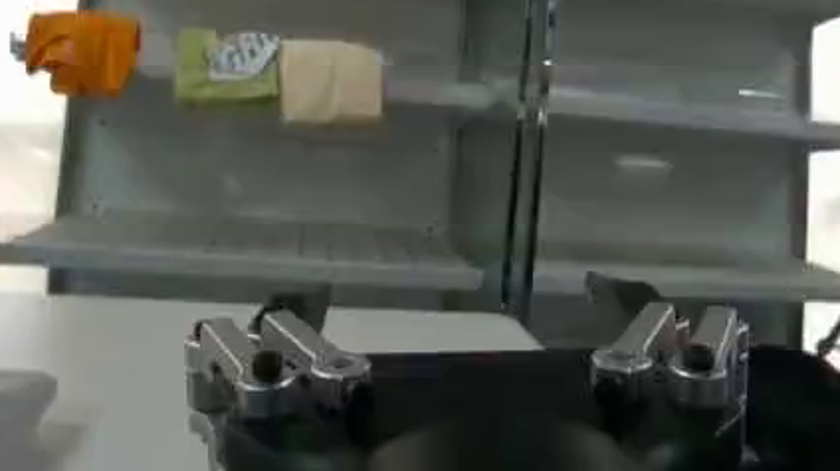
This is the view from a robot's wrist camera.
How wide does the cloth at 84,44 measure in centimeters? No need to be exact. Digits only.
=> 19
